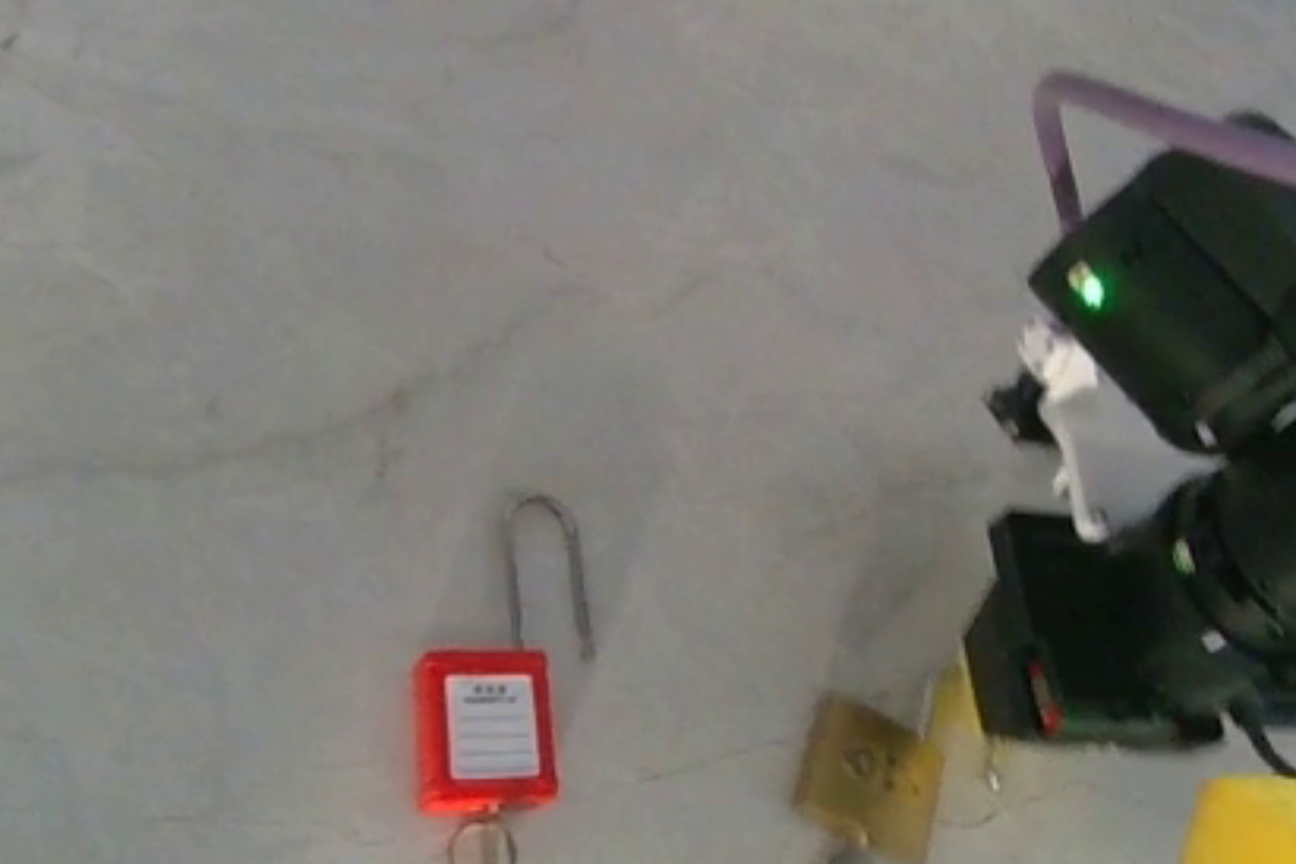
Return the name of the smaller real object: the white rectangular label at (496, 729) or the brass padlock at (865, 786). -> The white rectangular label.
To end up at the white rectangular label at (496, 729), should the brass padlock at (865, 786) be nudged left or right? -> Left.
